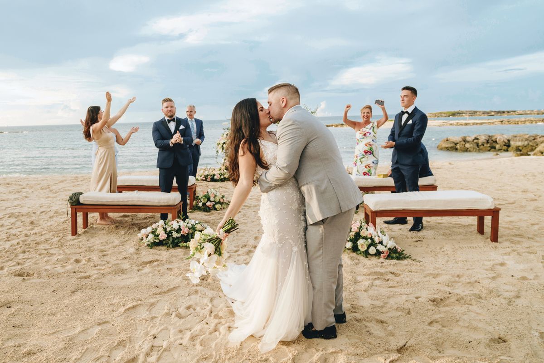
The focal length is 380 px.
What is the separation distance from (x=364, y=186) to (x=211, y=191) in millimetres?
3379

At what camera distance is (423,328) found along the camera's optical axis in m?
3.46

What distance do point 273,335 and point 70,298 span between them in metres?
2.48

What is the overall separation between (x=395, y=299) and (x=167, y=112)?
4.93 meters

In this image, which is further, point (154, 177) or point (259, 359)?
point (154, 177)

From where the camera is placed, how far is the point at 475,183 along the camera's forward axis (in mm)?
11250

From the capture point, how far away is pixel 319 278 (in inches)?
121

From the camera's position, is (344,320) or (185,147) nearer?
(344,320)

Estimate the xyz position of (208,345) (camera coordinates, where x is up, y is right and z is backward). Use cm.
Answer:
(-139, -54, -319)

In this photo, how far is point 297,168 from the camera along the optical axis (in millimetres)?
2957

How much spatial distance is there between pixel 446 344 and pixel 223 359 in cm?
187

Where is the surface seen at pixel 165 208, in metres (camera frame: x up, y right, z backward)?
(-0.44, -1.75, -6.21)

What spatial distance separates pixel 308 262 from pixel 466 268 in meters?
2.86

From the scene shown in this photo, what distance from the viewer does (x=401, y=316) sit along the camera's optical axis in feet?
12.1

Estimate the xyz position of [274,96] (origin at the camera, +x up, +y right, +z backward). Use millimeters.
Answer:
(673, 16, -2982)

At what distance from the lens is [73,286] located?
14.5ft

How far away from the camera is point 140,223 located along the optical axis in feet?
23.3

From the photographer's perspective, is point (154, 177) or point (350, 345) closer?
point (350, 345)

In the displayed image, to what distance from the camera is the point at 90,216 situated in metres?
7.76

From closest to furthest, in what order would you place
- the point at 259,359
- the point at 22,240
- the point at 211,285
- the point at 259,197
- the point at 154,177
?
the point at 259,359
the point at 211,285
the point at 22,240
the point at 154,177
the point at 259,197

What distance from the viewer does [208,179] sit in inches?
484

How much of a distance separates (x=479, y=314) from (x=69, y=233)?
628 centimetres

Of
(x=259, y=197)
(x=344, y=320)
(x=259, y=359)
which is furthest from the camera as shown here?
(x=259, y=197)
